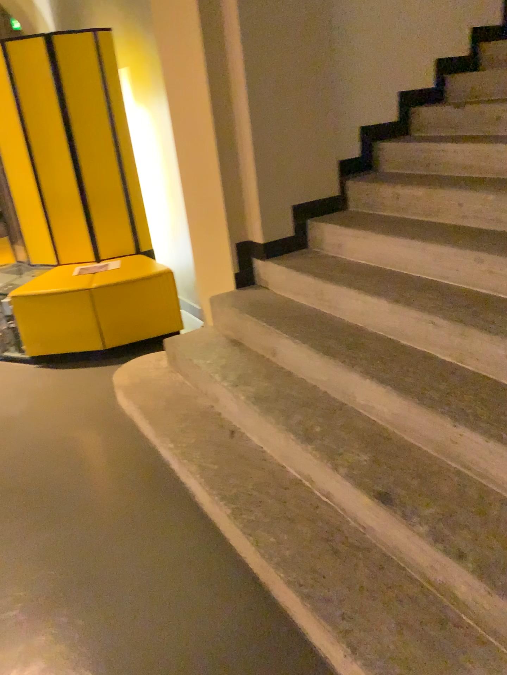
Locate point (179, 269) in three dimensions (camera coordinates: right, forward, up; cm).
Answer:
(-51, 391, 43)

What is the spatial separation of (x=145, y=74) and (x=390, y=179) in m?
1.84

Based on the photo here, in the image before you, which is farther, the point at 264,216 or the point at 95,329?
the point at 95,329

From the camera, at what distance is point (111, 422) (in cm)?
282

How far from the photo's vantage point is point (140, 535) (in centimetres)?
202

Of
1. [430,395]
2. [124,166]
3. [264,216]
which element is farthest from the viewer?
[124,166]

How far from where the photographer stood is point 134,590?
1796mm

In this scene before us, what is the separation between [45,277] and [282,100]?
195 centimetres

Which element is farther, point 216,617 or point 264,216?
point 264,216

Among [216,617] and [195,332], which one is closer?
[216,617]

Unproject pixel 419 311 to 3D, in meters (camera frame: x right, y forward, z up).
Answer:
(0.63, 2.12, 0.07)

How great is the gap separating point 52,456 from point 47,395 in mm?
671

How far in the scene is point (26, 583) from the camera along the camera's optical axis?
1876mm

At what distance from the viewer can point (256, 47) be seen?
272cm

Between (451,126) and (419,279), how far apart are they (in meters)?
1.25

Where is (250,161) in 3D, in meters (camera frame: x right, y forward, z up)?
(-0.01, 2.86, 0.86)

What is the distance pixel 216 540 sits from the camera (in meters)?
1.96

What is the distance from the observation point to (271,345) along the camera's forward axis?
8.34 feet

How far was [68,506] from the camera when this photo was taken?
222cm

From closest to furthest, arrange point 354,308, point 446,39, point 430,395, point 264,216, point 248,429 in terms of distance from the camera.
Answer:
point 430,395, point 248,429, point 354,308, point 264,216, point 446,39

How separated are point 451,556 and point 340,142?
2.45 meters

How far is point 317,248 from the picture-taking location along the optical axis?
3.03 meters

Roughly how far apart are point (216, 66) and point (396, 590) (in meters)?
2.45
